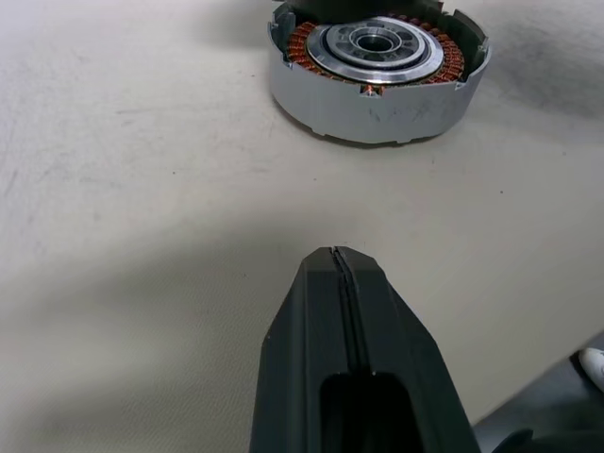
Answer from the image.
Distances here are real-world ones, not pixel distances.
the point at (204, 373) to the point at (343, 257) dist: 5.0 cm.
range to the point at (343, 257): 9.0 cm.
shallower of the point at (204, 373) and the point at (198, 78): The point at (204, 373).
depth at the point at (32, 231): 12.7 cm.
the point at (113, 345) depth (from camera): 10.4 cm.
